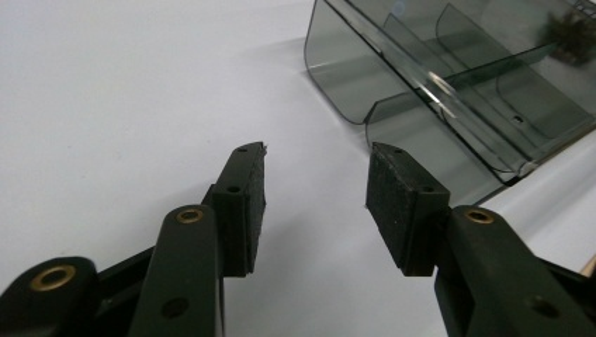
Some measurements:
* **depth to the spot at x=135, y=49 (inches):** 6.5
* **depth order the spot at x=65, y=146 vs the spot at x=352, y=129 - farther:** spot at x=352, y=129
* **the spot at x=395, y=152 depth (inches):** 3.9
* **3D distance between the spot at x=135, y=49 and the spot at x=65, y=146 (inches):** 2.7
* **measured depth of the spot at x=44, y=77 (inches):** 5.6
